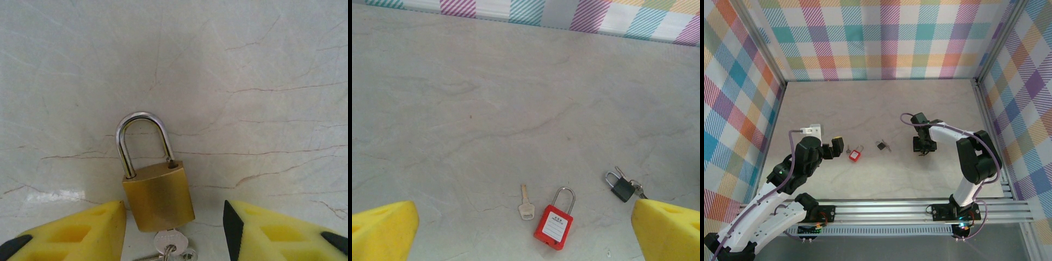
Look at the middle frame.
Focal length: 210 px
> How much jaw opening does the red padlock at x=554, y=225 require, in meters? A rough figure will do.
0.04
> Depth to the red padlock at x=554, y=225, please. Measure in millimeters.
285
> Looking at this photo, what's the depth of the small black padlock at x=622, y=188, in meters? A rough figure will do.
0.34
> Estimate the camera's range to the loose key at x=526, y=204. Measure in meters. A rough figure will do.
0.31
